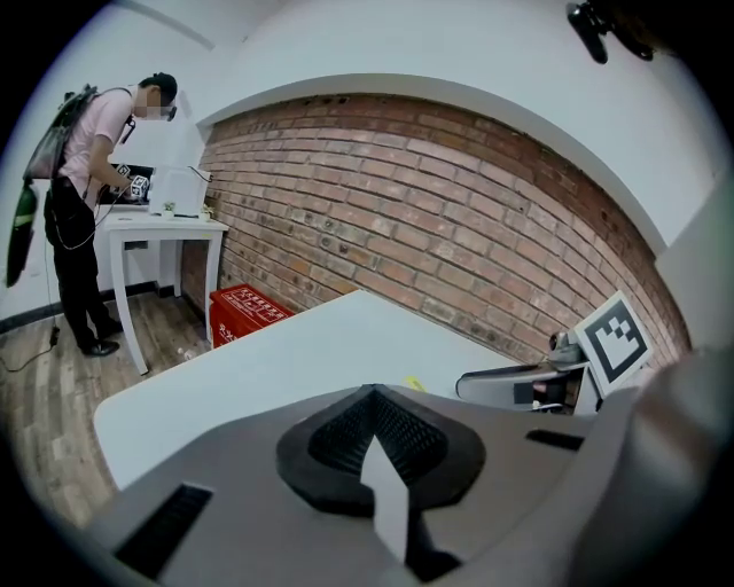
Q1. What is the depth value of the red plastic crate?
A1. About 53.4 cm

